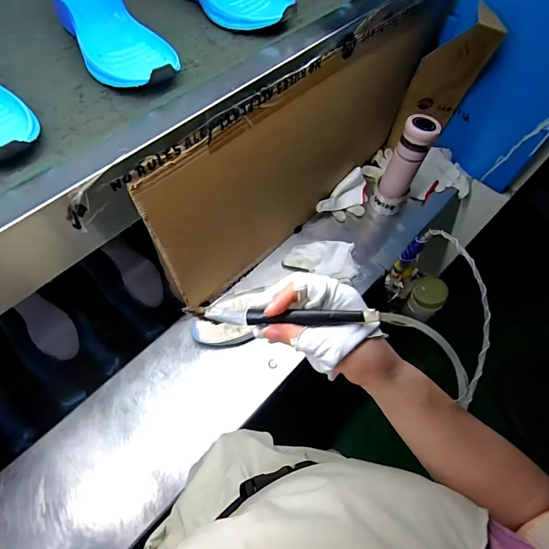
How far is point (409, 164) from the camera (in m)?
0.80
